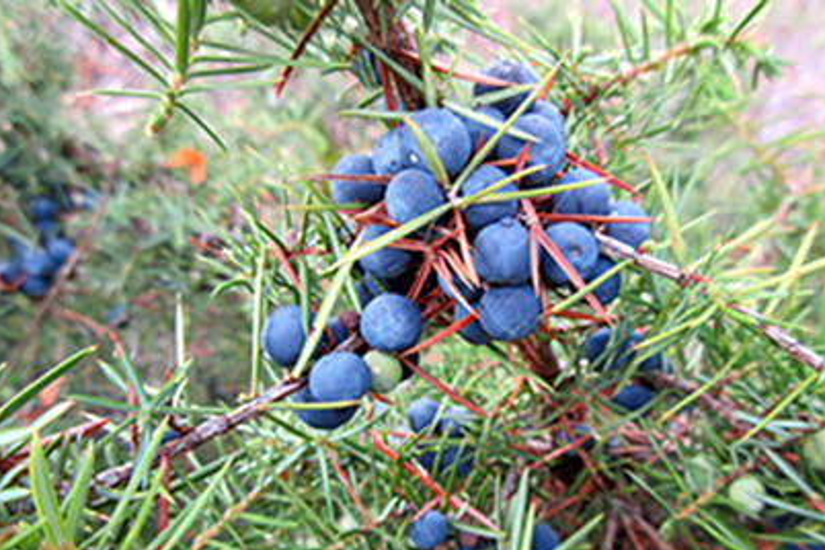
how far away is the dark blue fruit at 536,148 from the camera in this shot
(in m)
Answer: 0.084 m
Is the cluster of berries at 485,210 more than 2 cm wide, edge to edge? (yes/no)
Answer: yes
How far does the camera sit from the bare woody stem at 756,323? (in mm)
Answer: 93 mm
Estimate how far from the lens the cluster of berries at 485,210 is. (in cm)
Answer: 8.2 cm
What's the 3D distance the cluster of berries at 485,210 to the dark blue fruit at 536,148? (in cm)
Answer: 1.0 cm
